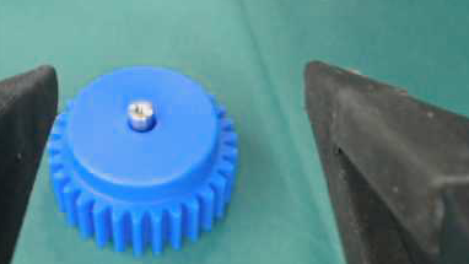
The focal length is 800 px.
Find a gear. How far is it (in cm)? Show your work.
Position in the image: (143, 159)
Endpoints: (49, 167), (236, 153)
Apparent size = √((236 - 49)² + (167 - 153)²) = 188 px
Actual size ≈ 8.8 cm
Depth = focal length · actual size / apparent size = 800 · 8.8 / 188 = 37.4 cm
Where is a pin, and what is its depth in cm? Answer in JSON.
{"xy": [140, 109], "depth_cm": 37.6}
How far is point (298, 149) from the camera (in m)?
0.412
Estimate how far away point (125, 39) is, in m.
0.460
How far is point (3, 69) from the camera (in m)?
0.444
